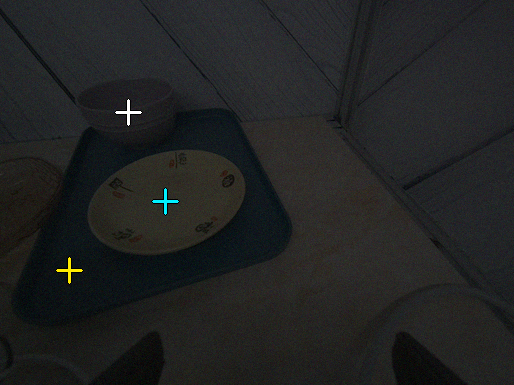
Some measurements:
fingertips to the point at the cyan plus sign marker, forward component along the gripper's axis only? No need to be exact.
Roughly 0.15 m.
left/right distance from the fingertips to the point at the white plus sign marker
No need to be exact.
0.18 m left, roughly.
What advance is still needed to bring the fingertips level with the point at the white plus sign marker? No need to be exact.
0.22 m or so.
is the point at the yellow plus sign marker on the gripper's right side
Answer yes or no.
no
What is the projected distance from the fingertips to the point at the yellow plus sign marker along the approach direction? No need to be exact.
0.08 m ahead.
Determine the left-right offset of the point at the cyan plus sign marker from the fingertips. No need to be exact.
From here, 0.12 m left.
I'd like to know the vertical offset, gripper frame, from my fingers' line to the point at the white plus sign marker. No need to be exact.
0.05 m up in the tool frame.
